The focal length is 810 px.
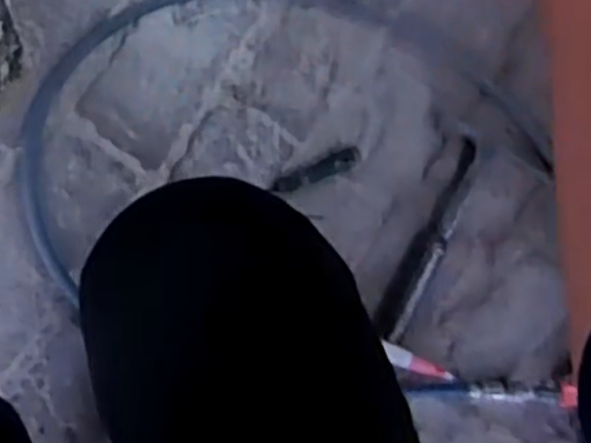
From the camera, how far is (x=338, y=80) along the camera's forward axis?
0.964 meters

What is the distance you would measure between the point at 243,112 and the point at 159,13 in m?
0.150

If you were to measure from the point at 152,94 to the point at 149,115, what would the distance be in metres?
0.024

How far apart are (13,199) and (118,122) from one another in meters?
0.146

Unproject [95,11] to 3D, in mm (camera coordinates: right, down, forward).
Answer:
(-228, -241, 922)

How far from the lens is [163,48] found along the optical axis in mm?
932

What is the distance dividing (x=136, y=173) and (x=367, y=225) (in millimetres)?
279

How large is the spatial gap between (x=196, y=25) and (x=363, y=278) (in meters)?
0.356

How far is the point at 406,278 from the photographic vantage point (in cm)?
96.3

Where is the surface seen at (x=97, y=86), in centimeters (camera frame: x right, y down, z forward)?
(-22.6, -15.6, 92.6)

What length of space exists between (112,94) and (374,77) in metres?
0.309

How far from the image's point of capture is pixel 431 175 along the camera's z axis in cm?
97.4

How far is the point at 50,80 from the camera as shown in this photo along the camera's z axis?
2.981 ft

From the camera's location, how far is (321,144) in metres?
0.966

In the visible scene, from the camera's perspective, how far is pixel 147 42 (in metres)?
0.930

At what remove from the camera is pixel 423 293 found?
38.37 inches

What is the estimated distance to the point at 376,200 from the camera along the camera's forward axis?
3.198ft

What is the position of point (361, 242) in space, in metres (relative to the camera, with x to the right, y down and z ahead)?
(0.079, 0.023, 0.971)
